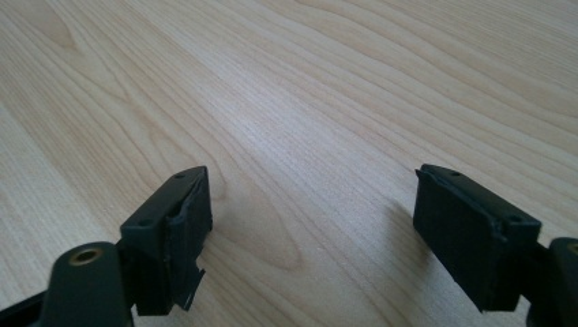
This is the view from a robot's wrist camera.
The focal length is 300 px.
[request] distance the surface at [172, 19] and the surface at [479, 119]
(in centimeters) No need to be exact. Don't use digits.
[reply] sixteen centimetres
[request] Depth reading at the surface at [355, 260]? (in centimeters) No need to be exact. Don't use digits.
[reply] ten centimetres
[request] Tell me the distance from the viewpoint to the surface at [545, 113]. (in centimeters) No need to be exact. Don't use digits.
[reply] thirteen centimetres
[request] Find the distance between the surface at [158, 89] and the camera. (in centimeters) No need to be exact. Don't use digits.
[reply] fourteen centimetres
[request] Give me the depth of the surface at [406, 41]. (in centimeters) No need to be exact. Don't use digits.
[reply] fifteen centimetres
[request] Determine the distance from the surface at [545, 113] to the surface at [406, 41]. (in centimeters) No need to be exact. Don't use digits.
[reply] seven centimetres
